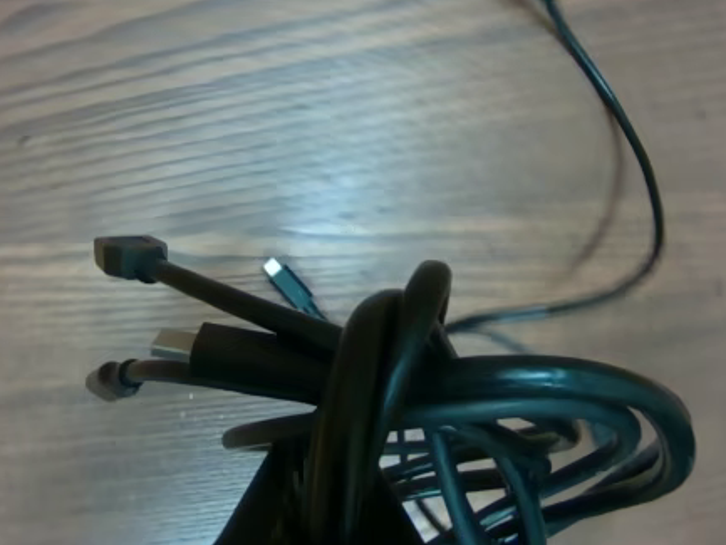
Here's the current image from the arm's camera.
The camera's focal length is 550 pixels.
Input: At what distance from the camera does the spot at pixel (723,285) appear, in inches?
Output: I'd estimate 13.3 in.
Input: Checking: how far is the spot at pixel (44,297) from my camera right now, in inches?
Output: Around 10.4 in.
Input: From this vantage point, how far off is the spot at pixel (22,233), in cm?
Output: 26.1 cm, roughly.
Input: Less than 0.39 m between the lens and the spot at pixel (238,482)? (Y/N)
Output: Y
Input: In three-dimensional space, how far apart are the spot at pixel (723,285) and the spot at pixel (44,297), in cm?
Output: Approximately 38.3 cm.
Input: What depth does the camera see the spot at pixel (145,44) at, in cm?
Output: Roughly 26.7 cm from the viewpoint.
